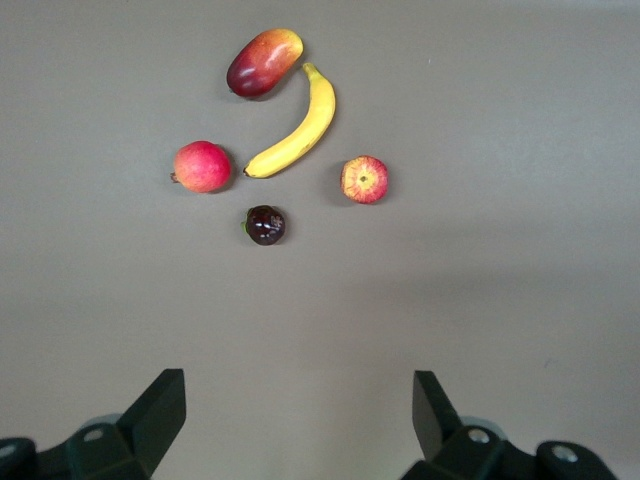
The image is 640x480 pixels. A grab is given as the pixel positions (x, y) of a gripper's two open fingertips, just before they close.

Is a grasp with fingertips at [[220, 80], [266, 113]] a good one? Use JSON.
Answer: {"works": false, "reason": "slips"}

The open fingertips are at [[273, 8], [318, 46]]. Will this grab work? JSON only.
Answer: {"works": false, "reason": "slips"}

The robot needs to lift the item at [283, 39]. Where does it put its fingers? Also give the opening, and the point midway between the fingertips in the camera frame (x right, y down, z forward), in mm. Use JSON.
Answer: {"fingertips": [[242, 45], [285, 84]], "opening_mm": 85, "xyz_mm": [-87, -264, 568]}

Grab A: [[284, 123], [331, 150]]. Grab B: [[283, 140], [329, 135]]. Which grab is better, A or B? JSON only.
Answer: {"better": "A", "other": "finger_hits_object"}

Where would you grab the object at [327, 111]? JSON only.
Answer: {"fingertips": [[289, 127], [323, 146]]}

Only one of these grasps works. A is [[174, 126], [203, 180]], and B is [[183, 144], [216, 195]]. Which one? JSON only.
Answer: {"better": "B", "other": "finger_hits_object"}

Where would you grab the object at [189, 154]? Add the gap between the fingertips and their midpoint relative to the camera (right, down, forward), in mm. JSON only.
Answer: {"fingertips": [[200, 197], [208, 137]], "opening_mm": 90, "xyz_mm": [-178, -114, 577]}

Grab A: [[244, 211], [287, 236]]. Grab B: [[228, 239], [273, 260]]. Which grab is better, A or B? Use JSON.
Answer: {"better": "A", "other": "misses"}

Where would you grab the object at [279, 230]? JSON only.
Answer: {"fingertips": [[253, 200], [280, 246]]}

